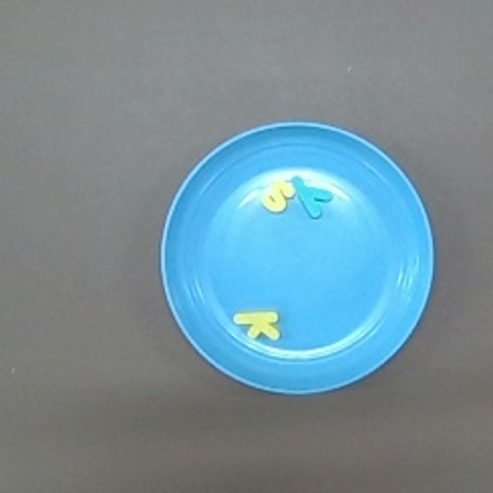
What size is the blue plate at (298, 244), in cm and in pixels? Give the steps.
Actual size ≈ 19.7 cm
Edge pixels: (201, 162), (392, 353)
Size in the image = √((392 − 201)² + (353 − 162)²) = 270 px
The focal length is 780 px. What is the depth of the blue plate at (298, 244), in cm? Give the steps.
Depth = focal length × actual size ÷ size in the image = 780 × 19.7 ÷ 270 = 56.9 cm
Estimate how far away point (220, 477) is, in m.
0.60
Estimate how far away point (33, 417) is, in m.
0.60
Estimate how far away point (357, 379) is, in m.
0.58
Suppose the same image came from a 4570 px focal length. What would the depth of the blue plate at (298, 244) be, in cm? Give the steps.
Depth = focal length × actual size ÷ size in the image = 4570 × 19.7 ÷ 270 = 333.4 cm
